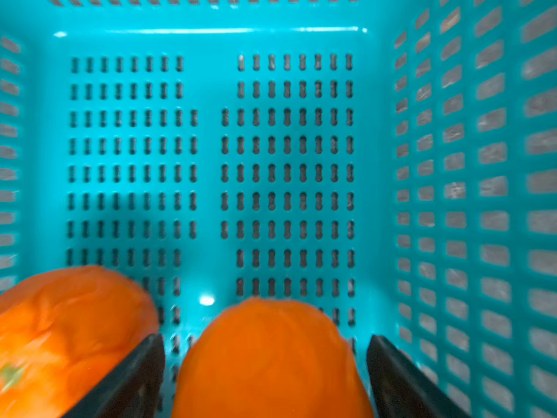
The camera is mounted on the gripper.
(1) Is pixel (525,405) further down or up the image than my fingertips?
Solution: Pixel (525,405) is further down in the image.
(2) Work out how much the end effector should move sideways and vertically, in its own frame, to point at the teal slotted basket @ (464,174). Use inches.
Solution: It's 3.1 in to the right and 2.1 in up.
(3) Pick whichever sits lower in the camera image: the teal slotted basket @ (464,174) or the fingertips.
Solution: In the camera image, the fingertips appear lower than the teal slotted basket @ (464,174).
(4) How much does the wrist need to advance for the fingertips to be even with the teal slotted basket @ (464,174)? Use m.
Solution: Around 0.035 m forward.
